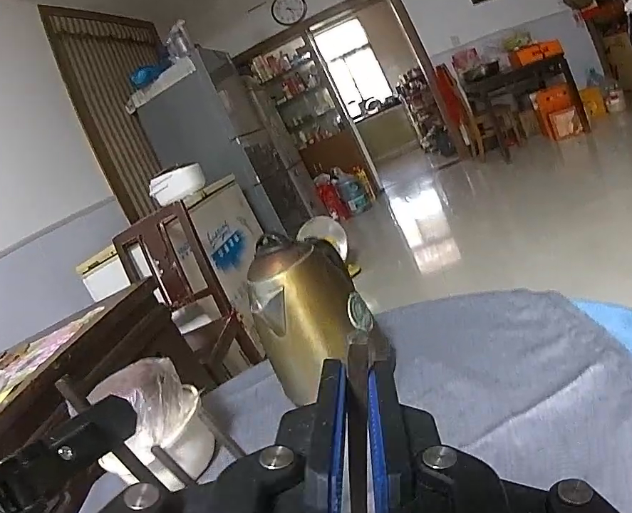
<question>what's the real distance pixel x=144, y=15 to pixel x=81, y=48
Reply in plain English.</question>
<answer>Roughly 1.20m in a straight line.</answer>
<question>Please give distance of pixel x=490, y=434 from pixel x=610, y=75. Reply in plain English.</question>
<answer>4.81m</answer>
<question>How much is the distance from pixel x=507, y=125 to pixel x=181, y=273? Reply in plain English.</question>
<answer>3.48m or so.</answer>
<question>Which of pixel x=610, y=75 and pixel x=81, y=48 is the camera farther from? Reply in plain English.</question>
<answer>Pixel x=610, y=75 is further.</answer>
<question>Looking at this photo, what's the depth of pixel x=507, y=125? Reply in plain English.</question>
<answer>It's about 3.83m away.</answer>
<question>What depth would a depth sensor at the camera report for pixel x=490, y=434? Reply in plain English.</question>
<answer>Roughly 0.38m.</answer>
